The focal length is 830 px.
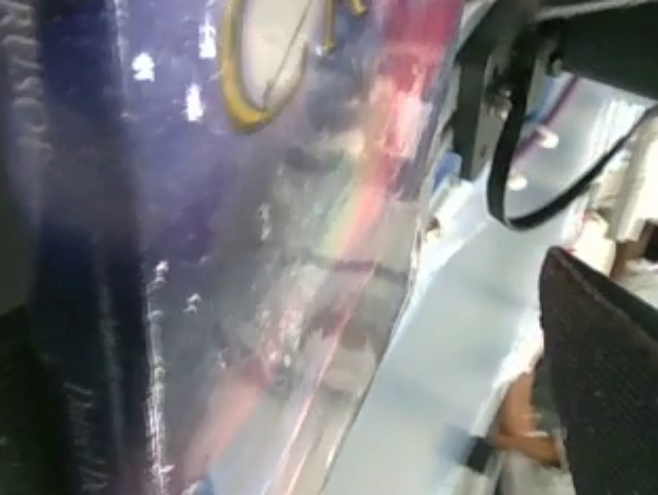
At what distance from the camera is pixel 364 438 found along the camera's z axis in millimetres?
394

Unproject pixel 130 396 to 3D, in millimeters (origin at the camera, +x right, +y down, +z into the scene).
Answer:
(-24, 18, 101)

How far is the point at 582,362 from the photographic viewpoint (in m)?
0.121

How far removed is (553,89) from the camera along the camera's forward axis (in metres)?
0.430

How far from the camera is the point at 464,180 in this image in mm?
335

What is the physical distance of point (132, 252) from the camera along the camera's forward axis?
8.7 cm

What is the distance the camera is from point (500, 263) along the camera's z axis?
548 mm

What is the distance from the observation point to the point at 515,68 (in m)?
0.318

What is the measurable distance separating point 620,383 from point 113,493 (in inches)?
2.58

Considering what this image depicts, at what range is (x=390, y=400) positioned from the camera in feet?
1.358

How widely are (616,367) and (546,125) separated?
14.39 inches

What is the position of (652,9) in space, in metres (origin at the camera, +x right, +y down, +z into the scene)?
(0.127, -0.093, 0.315)

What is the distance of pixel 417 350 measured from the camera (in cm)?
42.5

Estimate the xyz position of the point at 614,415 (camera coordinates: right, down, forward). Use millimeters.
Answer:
(36, 21, 108)

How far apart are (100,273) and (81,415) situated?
0.024m
